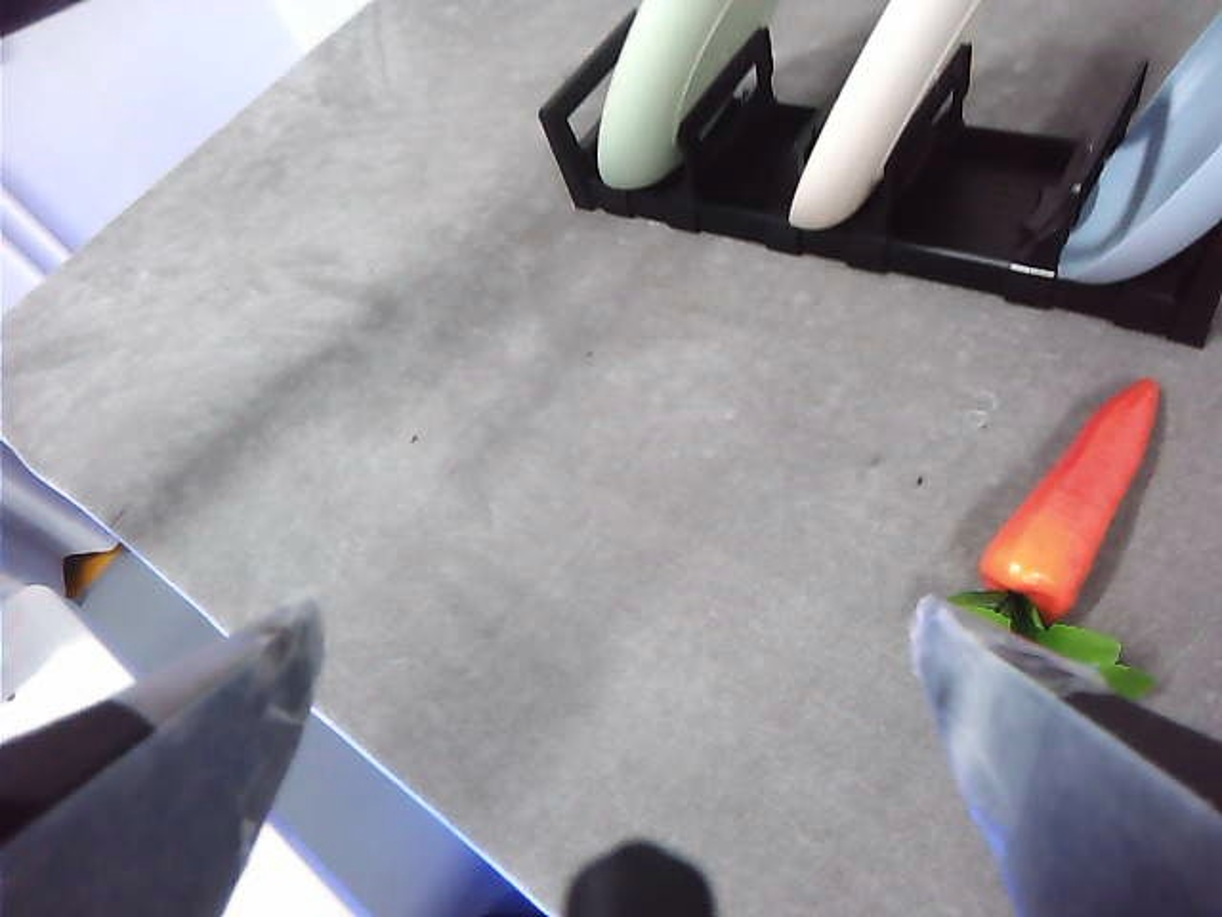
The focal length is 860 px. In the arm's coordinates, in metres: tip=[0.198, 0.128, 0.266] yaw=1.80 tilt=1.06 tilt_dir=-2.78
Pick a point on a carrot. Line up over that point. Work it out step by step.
Carrot: at (1068, 509)
Going straight down, the gripper lands: below the image
Offset right in the image ≈ 0.140 m
Offset up in the image ≈ 0.147 m
Image right, in the arm's axes = (cos(yaw), sin(yaw)) = (cos(1.80), sin(1.80)) = (-0.227, 0.974)
Image up, in the arm's axes = (-sin(yaw), cos(yaw)) = (-0.974, -0.227)
Move = offset right × image right + offset up × image up = 0.140 × (-0.227, 0.974) + 0.147 × (-0.974, -0.227) = (-0.175, 0.103) m
New position = tip + move = (0.198, 0.128) + (-0.175, 0.103) = (0.023, 0.231) m
Length of the move = √((-0.175)² + 0.103²) = 0.203 m
Lined up already (within 0.02 m)? 0.203 ≥ 0.02, so no
